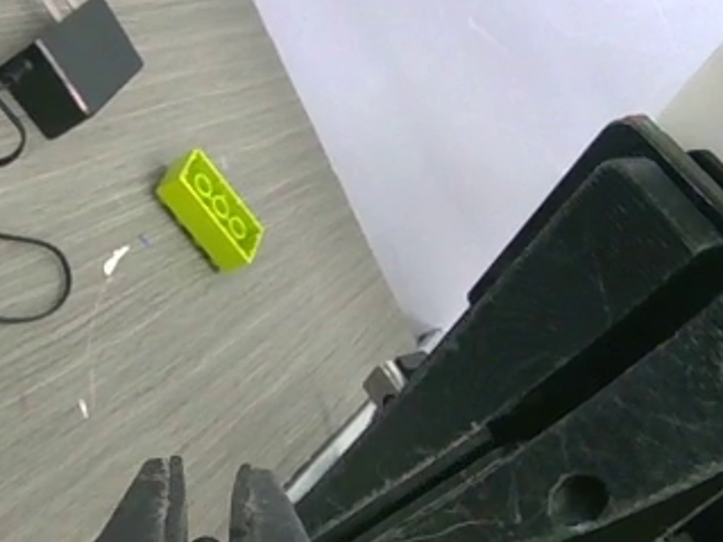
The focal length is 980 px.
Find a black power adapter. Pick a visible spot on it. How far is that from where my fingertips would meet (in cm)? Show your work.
Where the fingertips would meet: at (203, 489), depth ≈ 14.9 cm
Black power adapter: at (75, 64), depth ≈ 46.8 cm
Forward = object depth − fingertip depth = 46.8 − 14.9 = 31.9 cm
Right of the fingertips ≈ -6.6 cm
Down from the fingertips ≈ -16.5 cm
Total distance = √(forward² + right² + down²) = √(31.9² + (-6.6)² + (-16.5)²) = 36.5 cm
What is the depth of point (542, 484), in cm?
16.0
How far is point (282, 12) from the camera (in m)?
0.722
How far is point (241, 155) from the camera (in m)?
0.629
